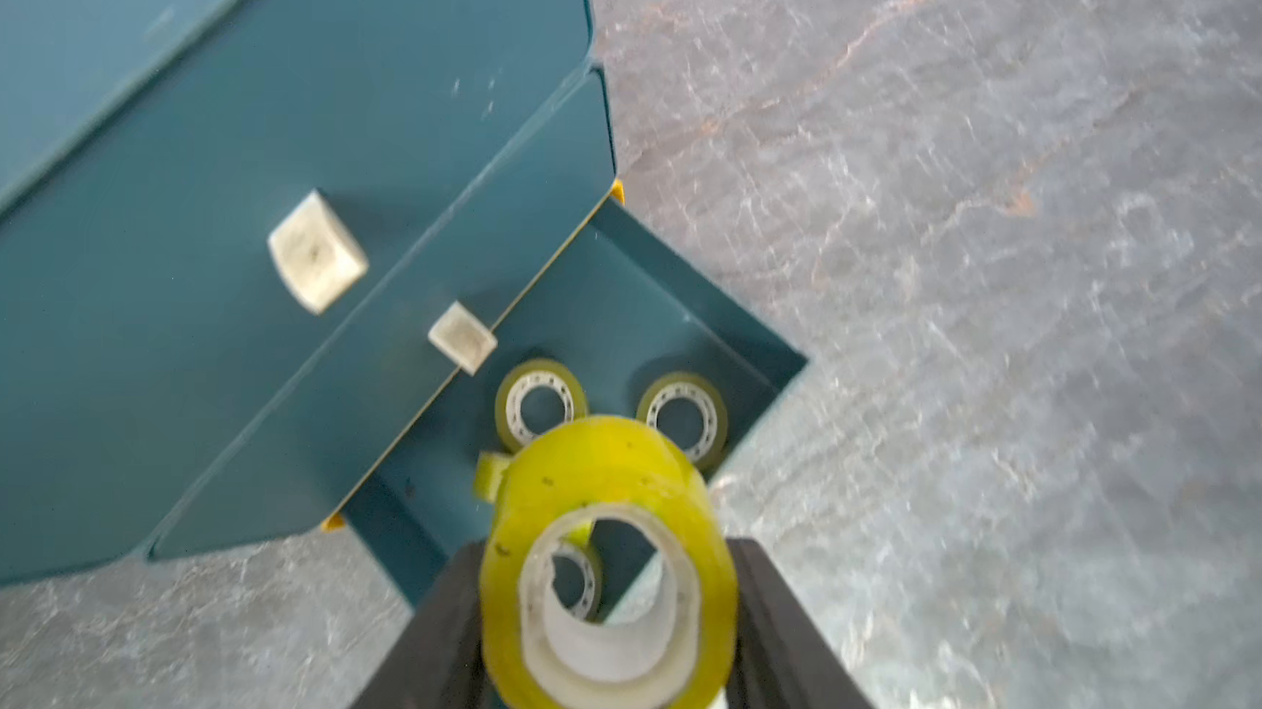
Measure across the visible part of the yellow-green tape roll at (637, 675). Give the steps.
Actual size ≈ 3.7 cm
Opposite edges: (480, 574), (734, 574)
Size in pixels = 734 - 480 = 254 px
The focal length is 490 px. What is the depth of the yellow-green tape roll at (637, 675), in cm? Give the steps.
Depth = focal length * actual size / size in pixels = 490 * 3.7 / 254 = 7.1 cm
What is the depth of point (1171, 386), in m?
0.24
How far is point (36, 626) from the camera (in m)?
0.28
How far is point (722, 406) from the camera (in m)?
0.25
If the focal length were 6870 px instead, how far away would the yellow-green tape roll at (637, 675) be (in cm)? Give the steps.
Depth = focal length * actual size / size in pixels = 6870 * 3.7 / 254 = 100.1 cm
